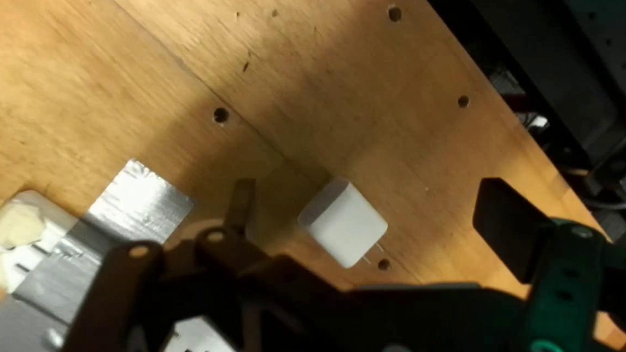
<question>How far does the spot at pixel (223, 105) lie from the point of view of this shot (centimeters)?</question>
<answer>25 centimeters.</answer>
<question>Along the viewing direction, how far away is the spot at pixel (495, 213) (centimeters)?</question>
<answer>About 15 centimeters.</answer>
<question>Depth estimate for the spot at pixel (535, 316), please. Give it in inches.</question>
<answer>I'd say 3 inches.</answer>
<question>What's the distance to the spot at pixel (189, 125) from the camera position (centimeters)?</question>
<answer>About 25 centimeters from the camera.</answer>
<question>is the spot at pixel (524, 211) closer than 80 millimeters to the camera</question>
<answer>no</answer>
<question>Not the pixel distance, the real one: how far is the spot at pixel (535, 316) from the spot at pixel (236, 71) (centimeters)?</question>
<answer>~22 centimeters</answer>
